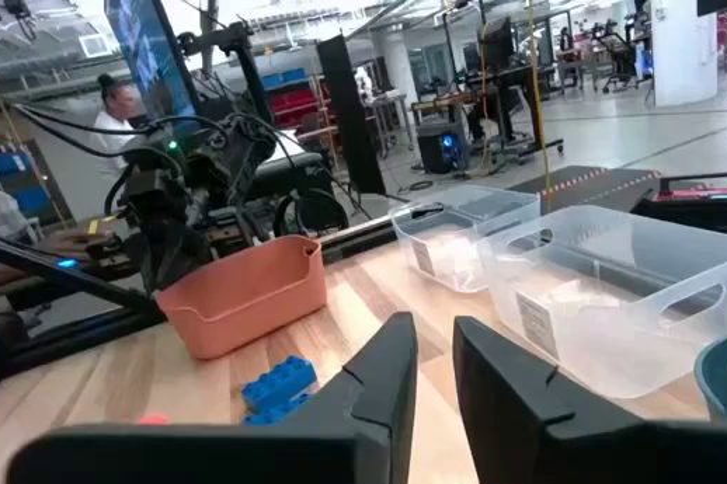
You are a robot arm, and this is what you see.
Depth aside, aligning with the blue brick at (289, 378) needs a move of 0.111 m to the left and 0.200 m down.
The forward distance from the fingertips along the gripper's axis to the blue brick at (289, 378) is 0.265 m.
